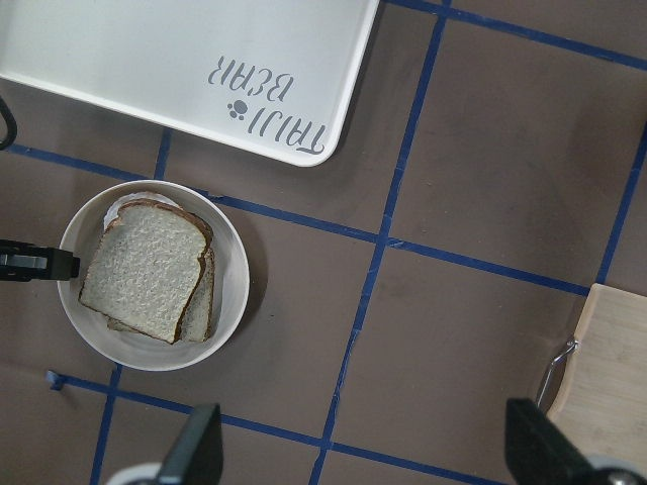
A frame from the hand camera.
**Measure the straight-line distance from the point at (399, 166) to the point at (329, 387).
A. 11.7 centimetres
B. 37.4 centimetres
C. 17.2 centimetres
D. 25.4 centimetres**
D. 25.4 centimetres

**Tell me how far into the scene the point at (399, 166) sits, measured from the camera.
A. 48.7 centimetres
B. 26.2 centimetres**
A. 48.7 centimetres

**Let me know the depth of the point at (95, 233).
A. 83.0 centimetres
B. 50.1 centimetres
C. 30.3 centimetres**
B. 50.1 centimetres

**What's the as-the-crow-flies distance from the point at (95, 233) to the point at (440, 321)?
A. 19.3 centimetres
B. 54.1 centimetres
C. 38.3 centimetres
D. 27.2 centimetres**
C. 38.3 centimetres

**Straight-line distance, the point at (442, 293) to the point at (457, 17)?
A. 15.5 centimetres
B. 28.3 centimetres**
B. 28.3 centimetres

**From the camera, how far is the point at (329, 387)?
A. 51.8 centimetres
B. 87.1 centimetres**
A. 51.8 centimetres

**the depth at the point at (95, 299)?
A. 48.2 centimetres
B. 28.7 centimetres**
A. 48.2 centimetres

